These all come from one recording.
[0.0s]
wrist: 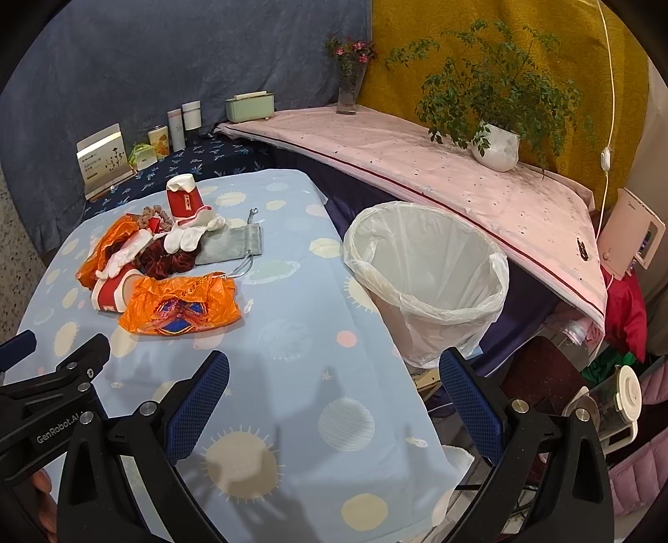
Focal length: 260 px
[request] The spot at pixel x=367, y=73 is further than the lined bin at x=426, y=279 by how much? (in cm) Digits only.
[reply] 47.5
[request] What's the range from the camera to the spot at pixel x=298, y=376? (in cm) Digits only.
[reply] 22.5
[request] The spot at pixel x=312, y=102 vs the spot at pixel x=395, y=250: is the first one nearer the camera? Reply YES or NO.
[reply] NO
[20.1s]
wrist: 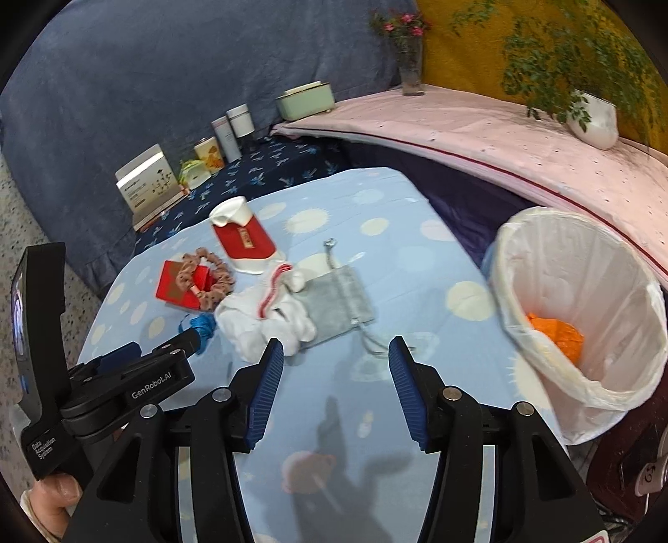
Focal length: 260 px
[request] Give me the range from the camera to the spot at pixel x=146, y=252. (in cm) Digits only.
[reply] 49.5
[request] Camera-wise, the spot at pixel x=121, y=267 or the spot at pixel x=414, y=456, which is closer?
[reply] spot at pixel x=414, y=456
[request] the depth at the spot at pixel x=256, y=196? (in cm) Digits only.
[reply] 67.4
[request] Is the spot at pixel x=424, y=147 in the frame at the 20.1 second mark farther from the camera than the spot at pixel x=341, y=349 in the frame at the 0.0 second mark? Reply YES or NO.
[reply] YES
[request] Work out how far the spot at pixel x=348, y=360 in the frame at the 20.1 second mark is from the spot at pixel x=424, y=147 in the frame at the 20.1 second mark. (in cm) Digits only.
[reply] 39.8
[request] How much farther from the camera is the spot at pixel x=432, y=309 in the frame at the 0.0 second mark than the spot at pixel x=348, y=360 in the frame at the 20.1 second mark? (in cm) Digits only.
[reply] 6.0
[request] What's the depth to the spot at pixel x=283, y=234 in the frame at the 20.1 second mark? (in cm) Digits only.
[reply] 35.1
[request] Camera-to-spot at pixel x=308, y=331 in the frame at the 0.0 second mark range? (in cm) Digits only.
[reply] 26.0
